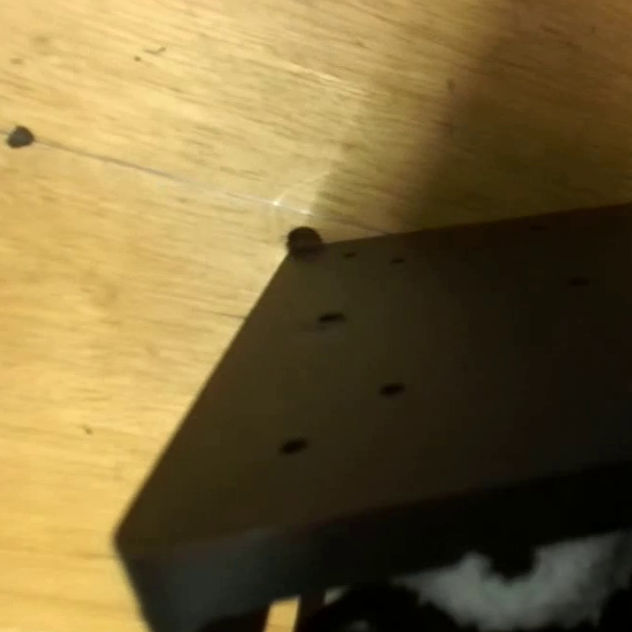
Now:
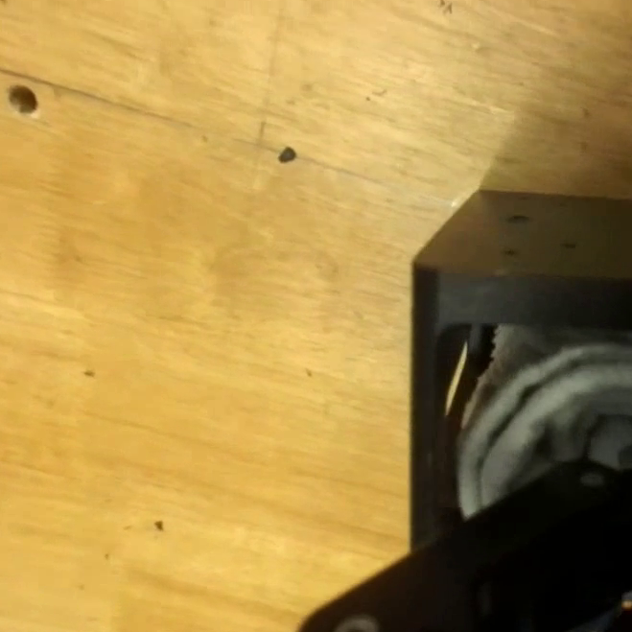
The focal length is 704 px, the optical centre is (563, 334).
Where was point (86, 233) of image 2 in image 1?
out of view
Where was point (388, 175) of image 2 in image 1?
[179, 164]
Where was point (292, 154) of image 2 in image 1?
[27, 137]
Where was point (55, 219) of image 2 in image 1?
out of view
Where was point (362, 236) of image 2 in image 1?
[148, 248]
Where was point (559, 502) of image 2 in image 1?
on the gripper
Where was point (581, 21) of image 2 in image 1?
out of view
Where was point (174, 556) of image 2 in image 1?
out of view
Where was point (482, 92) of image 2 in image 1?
[306, 53]
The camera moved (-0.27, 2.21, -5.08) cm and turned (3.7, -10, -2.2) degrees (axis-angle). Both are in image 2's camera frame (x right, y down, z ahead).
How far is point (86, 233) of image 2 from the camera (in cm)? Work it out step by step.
In image 1: out of view, so can't triangulate
Depth by eye ≈ 25.6 cm
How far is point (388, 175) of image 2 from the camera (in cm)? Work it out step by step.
In image 1: (179, 164)
Lens distortion: small
With the camera's turn undone = (179, 164) rotated by (-3.7, 10, 2.2) degrees = (335, 211)
Parallax in x = 335 - 388 = -53 px
Pixels from centre = 335 - 563 = -228 px
Depth = (focal length * move right - pixels from centre * move ahead) / parallax = (704 * (-0.27) - (-228) * (-5.08)) / (-53) = (-190.08 - 1158.24) / (-53) = -1348.32 / (-53) = 25.4 cm
